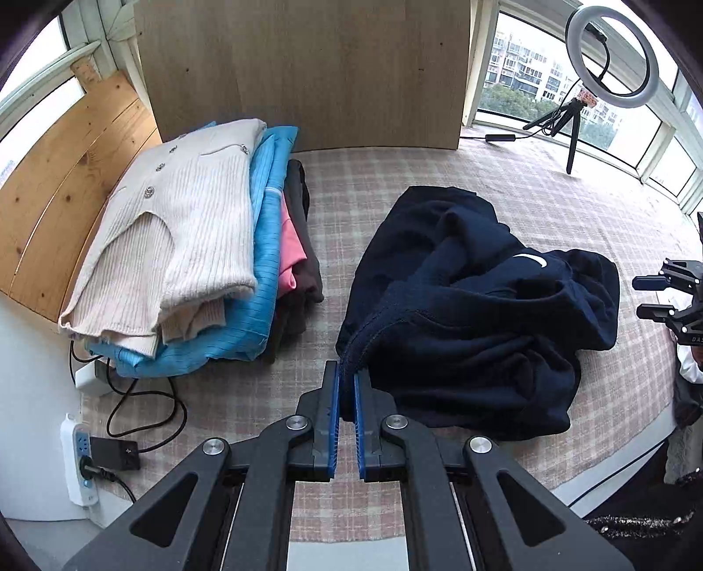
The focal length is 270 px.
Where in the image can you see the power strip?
[74, 461]

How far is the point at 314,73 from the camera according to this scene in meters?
0.330

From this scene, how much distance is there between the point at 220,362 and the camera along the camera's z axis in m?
0.271

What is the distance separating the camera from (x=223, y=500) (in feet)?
0.168

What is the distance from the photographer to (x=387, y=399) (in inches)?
3.66

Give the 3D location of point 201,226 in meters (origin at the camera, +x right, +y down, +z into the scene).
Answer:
(-0.113, -0.054, 0.182)

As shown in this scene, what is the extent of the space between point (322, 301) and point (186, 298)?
16.1 cm

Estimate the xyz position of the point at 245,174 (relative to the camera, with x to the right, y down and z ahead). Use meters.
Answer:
(-0.096, -0.115, 0.221)

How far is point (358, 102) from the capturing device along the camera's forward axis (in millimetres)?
379

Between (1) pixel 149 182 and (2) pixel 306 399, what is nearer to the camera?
(2) pixel 306 399

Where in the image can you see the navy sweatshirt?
(479,308)

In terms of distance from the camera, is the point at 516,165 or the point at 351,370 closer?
the point at 351,370

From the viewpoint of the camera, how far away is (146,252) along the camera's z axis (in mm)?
197

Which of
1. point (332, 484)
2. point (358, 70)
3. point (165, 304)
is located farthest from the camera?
point (358, 70)

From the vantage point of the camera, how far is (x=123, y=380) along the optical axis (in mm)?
255

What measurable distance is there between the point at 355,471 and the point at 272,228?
0.236 metres

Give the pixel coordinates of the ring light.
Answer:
(610, 57)

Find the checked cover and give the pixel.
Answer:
(593, 211)

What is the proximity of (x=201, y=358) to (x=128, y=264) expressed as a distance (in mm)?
129

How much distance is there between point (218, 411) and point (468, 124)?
2.325 ft

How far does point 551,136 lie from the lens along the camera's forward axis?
0.483 metres

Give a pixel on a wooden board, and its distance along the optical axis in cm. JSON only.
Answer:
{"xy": [307, 70], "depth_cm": 32.5}
